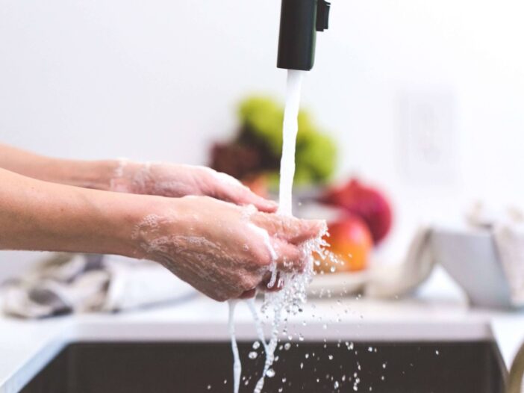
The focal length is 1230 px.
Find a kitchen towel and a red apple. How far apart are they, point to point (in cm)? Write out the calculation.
Kitchen towel: pixel (404, 270), depth ≈ 128.1 cm
Red apple: pixel (363, 206), depth ≈ 149.4 cm
Difference in the image plane ≈ 6.9 cm
Depth difference = 149.4 - 128.1 = 21.3 cm
Straight-line distance = √(difference in the image plane² + depth difference²) = √(6.9² + 21.3²) = 22.4 cm
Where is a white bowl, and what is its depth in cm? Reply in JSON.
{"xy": [473, 265], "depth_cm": 121.6}
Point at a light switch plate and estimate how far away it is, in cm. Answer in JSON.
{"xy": [428, 137], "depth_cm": 158.3}
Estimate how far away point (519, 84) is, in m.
1.59
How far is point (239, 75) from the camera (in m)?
1.59
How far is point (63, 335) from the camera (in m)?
1.15
